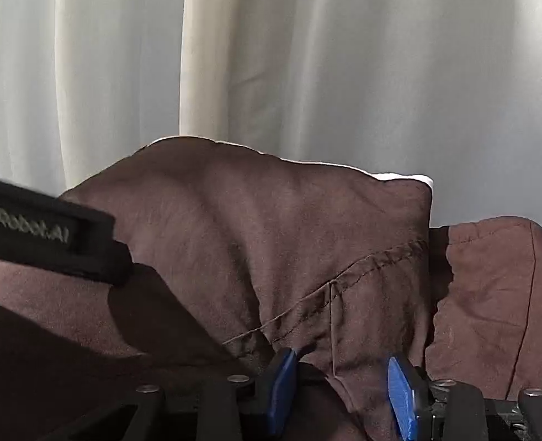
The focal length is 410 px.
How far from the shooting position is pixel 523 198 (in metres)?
0.411

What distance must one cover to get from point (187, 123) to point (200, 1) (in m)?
0.140

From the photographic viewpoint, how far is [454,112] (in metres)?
0.408

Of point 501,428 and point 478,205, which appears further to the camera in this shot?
point 478,205

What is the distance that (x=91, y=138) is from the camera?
1.735ft

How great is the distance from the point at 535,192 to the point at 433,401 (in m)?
0.423

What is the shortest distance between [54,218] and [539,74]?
0.453m

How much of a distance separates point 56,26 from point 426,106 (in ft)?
1.650

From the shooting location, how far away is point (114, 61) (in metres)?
0.485

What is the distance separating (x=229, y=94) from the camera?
1.525ft

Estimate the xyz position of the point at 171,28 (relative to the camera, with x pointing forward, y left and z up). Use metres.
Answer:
(0.454, 0.129, 0.235)

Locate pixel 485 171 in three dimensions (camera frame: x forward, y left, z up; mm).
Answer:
(418, -240, 63)

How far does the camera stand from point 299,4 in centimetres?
41.5

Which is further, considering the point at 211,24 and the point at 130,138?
the point at 130,138

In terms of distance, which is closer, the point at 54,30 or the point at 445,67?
the point at 445,67

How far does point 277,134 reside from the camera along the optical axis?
0.476m

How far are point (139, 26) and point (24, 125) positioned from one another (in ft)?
0.893

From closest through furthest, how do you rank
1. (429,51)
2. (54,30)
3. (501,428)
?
(501,428) → (429,51) → (54,30)

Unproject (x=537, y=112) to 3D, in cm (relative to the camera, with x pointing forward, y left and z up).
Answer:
(37.1, -28.5, 13.1)

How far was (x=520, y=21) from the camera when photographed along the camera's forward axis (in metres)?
0.343

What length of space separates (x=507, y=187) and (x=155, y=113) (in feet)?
1.427

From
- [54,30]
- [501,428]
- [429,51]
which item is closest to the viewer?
[501,428]

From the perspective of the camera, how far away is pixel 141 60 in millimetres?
476
